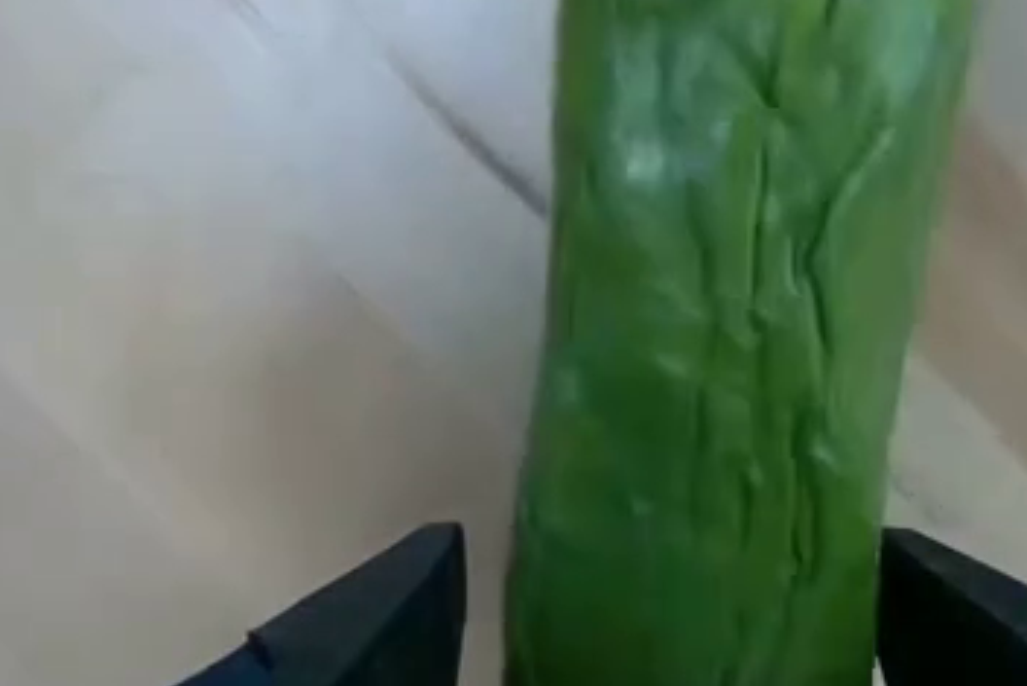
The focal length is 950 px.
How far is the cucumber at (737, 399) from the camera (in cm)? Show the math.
Real size ≈ 3.3 cm
Edge pixels: (540, 381), (894, 414)
Apparent size = sqrt((894 - 540)^2 + (414 - 381)^2) = 356 px
Depth = focal length * real size / apparent size = 950 * 3.3 / 356 = 8.8 cm
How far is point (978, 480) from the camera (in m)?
0.104
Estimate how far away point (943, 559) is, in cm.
9.6
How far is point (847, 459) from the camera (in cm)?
8.6
